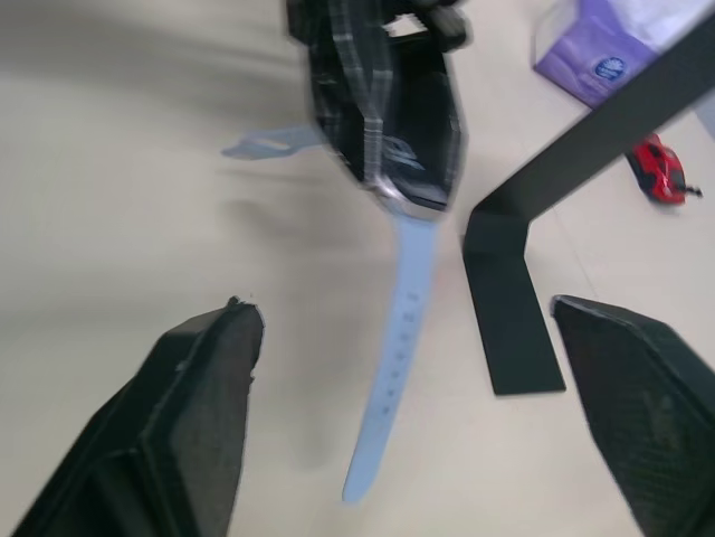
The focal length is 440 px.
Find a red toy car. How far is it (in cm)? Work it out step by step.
Position in the image: (656, 167)
Opposite edges: (641, 189), (680, 162)
Size in pixels = √((680 − 641)² + (189 − 162)²) = 47 px
True size ≈ 4.7 cm
Distance from the camera = focal length × true size / size in pixels = 440 × 4.7 / 47 = 44.0 cm
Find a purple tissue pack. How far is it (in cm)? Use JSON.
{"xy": [587, 55], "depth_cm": 42.4}
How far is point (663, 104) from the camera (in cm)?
19.5
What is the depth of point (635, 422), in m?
0.072
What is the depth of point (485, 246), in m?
0.287
